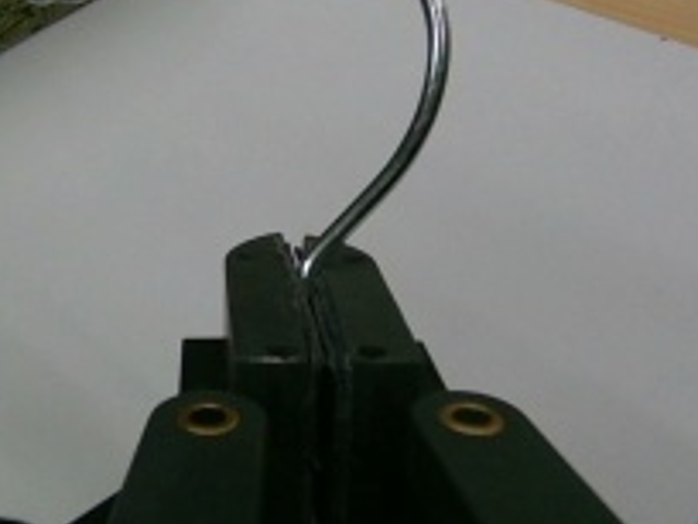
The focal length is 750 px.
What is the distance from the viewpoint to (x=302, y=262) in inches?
4.80

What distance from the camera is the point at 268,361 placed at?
0.276 feet

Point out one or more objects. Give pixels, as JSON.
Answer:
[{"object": "chrome hook", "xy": [439, 49]}]

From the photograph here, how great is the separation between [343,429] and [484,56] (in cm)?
24.8

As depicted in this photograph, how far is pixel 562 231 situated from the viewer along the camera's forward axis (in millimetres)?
245

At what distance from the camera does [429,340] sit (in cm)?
21.7

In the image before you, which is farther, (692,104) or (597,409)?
(692,104)

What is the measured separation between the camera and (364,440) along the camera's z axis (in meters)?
0.086

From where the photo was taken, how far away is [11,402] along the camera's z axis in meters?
0.199

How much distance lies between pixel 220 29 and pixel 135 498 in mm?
290

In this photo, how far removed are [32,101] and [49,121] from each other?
0.058ft

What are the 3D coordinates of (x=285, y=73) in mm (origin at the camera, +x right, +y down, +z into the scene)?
(-26, -76, 300)

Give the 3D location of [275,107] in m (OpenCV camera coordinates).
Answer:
(-0.029, -0.059, 0.286)

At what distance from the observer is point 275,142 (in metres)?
0.273

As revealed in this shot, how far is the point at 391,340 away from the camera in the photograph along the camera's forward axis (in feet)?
0.294

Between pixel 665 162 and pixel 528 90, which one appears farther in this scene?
pixel 528 90

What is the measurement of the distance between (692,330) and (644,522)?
6.0 centimetres

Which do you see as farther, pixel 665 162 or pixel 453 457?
pixel 665 162
